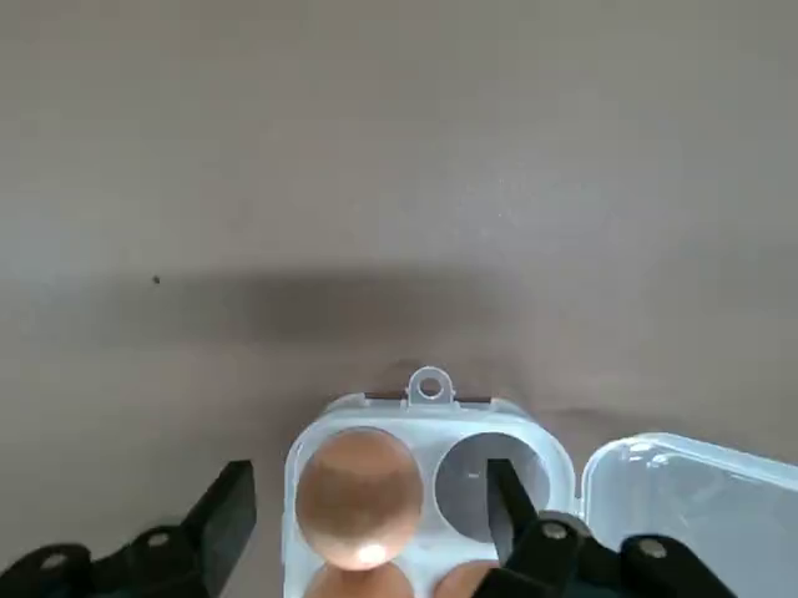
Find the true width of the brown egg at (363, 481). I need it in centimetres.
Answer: About 4.2cm
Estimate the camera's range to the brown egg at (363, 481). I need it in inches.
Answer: About 6.2in
